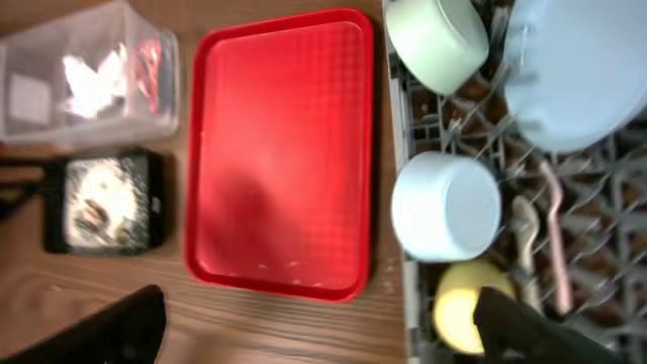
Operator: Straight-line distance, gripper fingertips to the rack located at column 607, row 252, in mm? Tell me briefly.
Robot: Approximately 388 mm.
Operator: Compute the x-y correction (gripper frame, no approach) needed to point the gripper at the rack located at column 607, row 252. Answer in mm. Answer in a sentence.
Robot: Go 297 mm right and 137 mm down.
